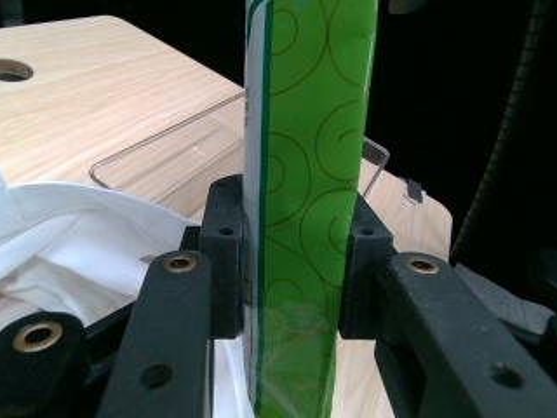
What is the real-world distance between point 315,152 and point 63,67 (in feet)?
1.534

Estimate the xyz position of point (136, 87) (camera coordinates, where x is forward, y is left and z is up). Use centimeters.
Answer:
(45.7, 17.6, 15.0)

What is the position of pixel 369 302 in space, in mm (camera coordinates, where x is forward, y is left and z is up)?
(87, -21, -21)

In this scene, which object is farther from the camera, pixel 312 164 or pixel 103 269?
pixel 103 269

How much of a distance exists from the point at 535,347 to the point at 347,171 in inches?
1.79

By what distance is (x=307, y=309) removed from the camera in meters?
0.086

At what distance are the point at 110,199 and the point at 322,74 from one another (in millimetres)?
145

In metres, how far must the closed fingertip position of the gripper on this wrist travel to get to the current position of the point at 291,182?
0.035

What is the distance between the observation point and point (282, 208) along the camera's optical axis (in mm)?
80

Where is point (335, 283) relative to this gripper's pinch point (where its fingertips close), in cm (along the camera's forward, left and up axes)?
(-2.7, -1.0, -1.4)

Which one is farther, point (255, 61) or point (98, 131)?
point (98, 131)

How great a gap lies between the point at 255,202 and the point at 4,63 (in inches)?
18.16

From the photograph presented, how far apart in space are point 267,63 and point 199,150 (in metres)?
0.355

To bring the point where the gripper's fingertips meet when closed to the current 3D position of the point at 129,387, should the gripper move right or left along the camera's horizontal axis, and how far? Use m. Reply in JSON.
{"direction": "left", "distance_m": 0.022}

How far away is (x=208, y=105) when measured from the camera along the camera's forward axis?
493mm

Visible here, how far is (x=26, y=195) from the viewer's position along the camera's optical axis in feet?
0.549

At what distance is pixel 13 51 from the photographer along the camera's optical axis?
0.416 meters

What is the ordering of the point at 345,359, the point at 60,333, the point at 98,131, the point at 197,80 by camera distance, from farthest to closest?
the point at 197,80, the point at 98,131, the point at 345,359, the point at 60,333

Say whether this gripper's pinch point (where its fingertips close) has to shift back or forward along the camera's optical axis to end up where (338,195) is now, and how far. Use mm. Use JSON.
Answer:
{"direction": "back", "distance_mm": 33}

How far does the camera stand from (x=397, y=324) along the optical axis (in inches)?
3.00

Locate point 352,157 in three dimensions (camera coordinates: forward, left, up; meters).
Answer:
(0.077, -0.015, 0.010)

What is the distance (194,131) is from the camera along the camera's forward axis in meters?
0.436

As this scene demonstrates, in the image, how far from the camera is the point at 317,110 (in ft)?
0.242

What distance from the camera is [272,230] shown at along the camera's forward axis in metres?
0.081

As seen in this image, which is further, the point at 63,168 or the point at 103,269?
the point at 63,168

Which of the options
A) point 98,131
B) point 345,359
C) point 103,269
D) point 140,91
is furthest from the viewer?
point 140,91

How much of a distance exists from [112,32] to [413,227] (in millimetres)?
502
